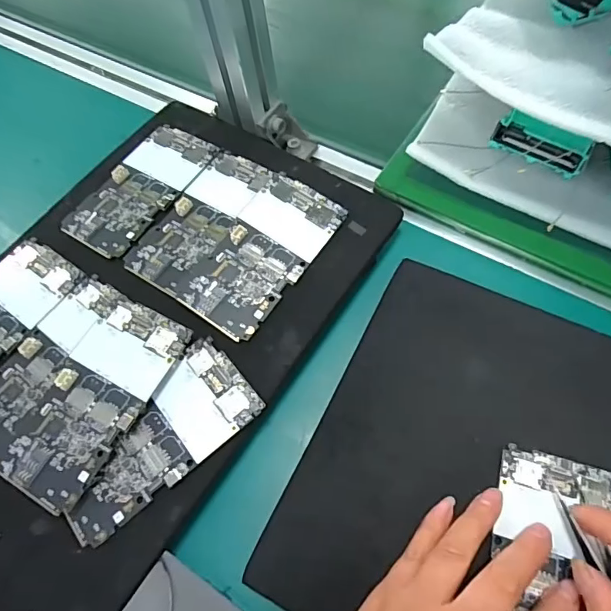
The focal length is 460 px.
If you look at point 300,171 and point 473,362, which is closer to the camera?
point 473,362

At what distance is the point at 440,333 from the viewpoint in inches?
12.99

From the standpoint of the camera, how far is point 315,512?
285 mm

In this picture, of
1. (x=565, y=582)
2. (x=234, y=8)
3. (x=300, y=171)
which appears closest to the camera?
(x=565, y=582)

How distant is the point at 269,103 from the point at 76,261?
20.8 centimetres

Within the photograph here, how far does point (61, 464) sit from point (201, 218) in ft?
0.641

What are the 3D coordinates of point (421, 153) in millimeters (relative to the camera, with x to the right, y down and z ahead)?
(89, -117, 355)

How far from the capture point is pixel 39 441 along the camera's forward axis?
28.7 centimetres

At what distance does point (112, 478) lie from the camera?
0.283 meters

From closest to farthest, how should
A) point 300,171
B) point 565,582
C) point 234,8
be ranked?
1. point 565,582
2. point 234,8
3. point 300,171

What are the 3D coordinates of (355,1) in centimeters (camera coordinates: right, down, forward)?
(5.8, -35.6, 54.0)

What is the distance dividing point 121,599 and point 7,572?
0.259 feet

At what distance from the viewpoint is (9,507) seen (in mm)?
274

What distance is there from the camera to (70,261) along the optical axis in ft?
1.165

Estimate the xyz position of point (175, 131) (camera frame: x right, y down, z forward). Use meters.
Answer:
(-0.113, -0.152, 0.403)

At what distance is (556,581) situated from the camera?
0.255 m

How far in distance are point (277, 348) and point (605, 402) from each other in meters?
0.220

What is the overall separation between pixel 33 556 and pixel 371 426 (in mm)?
220

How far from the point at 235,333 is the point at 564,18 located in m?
0.341

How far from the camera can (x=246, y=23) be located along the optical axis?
328mm

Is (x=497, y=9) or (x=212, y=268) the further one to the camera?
(x=497, y=9)

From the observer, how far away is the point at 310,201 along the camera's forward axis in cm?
35.5

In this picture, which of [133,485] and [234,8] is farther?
[234,8]
